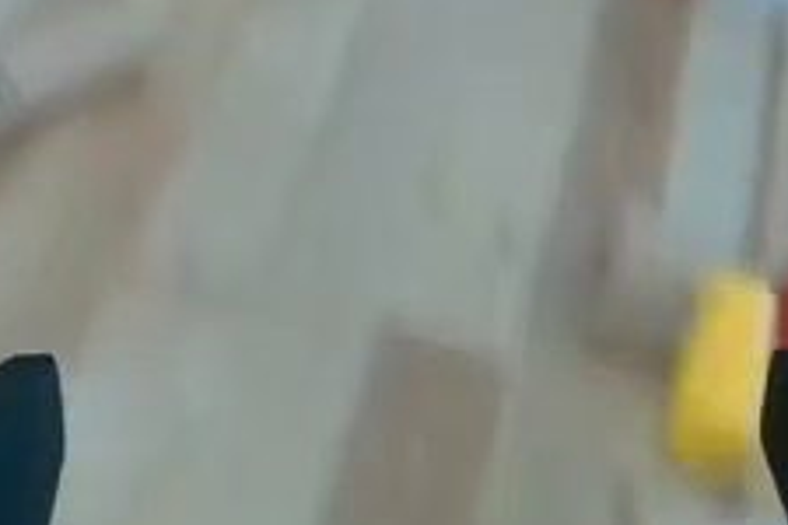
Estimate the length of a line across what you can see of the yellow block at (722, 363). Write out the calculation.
Real size ≈ 7.0 cm
Edge pixels: (701, 473), (741, 274)
Size in pixels = √((741 - 701)² + (473 - 274)²) = 203 px
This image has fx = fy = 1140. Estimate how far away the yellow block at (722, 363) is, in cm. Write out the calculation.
Distance = focal length · real size / size in pixels = 1140 · 7.0 / 203 = 39.3 cm
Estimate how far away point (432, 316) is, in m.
0.396
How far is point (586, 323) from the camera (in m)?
0.406
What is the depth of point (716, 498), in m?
0.379
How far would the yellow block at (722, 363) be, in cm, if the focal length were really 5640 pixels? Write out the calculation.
Distance = focal length · real size / size in pixels = 5640 · 7.0 / 203 = 194.5 cm
